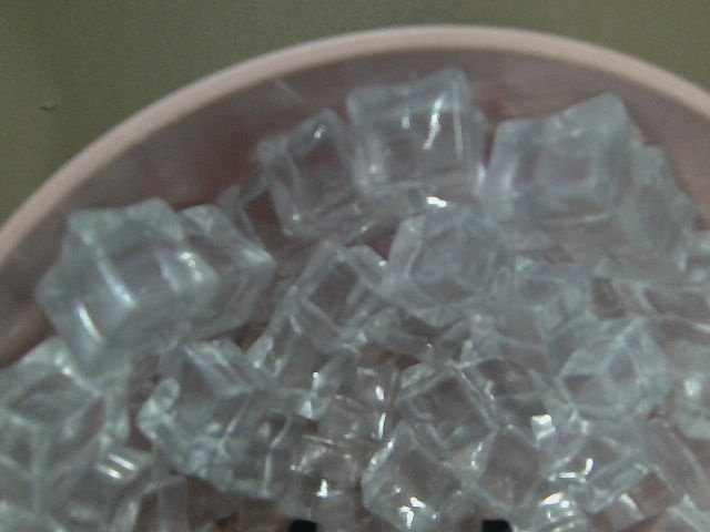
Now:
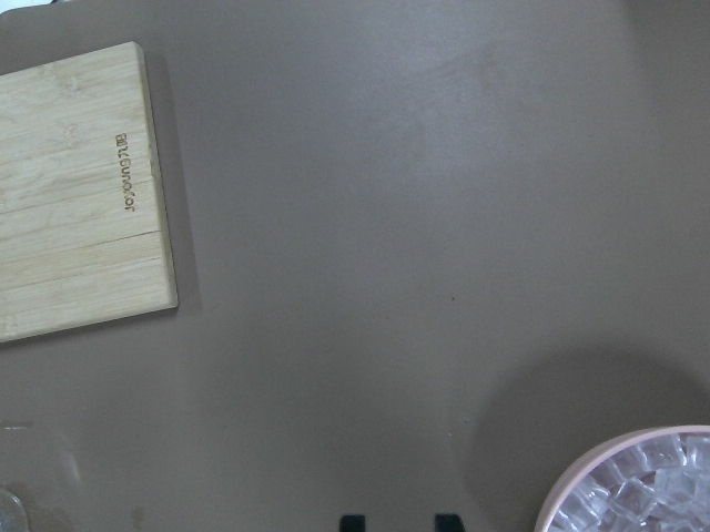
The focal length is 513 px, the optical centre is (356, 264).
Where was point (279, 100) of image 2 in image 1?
out of view
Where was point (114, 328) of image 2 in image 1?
out of view
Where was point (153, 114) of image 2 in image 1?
out of view
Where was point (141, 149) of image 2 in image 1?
out of view
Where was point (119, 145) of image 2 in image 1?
out of view
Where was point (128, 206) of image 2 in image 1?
out of view
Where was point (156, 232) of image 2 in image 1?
out of view
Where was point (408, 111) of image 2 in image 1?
out of view
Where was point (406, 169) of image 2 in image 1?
out of view
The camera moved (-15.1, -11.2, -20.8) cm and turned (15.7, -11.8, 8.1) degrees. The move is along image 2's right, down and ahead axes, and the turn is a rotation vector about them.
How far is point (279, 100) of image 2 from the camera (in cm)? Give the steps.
Same point in image 1: out of view, so can't triangulate
Depth ~ 44.9 cm
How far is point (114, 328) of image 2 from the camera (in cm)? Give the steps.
Same point in image 1: out of view, so can't triangulate
Depth ~ 44.1 cm
